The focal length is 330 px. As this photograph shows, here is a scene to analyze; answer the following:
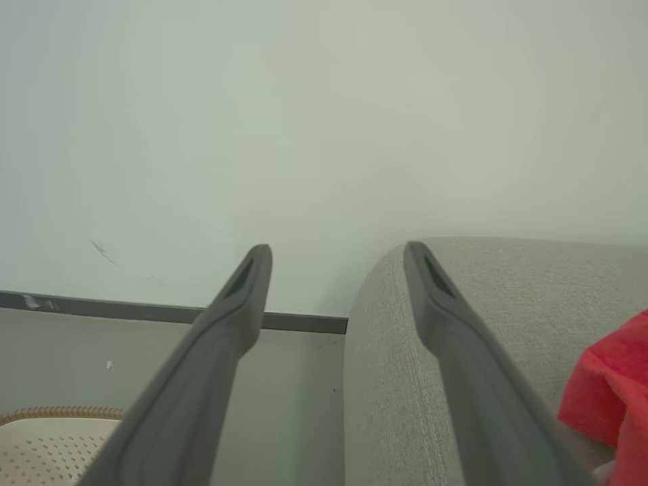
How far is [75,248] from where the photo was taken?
583 millimetres

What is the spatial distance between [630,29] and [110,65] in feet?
2.01

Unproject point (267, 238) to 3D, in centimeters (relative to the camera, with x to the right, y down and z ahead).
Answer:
(-9.1, -0.7, 54.7)

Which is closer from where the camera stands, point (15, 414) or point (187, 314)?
point (15, 414)

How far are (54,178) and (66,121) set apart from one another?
0.11 m

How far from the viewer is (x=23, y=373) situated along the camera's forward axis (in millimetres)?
558

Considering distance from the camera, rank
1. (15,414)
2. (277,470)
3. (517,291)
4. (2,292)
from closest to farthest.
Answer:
(517,291) → (15,414) → (277,470) → (2,292)

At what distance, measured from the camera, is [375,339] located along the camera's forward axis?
318 mm

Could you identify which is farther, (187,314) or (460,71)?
(187,314)

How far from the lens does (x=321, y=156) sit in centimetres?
46.4

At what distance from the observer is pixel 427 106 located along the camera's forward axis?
41.9 centimetres

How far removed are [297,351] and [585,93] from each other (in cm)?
58.8

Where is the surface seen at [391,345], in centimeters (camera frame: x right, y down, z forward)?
(5.9, 8.9, 28.9)

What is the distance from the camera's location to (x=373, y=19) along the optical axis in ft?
1.21

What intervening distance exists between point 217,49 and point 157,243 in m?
0.33

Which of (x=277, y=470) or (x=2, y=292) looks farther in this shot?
(x=2, y=292)

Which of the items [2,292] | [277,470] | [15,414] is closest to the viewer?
[15,414]

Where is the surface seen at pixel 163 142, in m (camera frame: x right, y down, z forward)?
(-0.226, -0.141, 0.465)

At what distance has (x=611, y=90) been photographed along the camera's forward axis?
39.2 centimetres

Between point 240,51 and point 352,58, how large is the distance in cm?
13.4

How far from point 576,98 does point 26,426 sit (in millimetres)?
769

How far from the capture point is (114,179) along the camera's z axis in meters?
0.50

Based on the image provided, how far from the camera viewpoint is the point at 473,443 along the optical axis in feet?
0.20
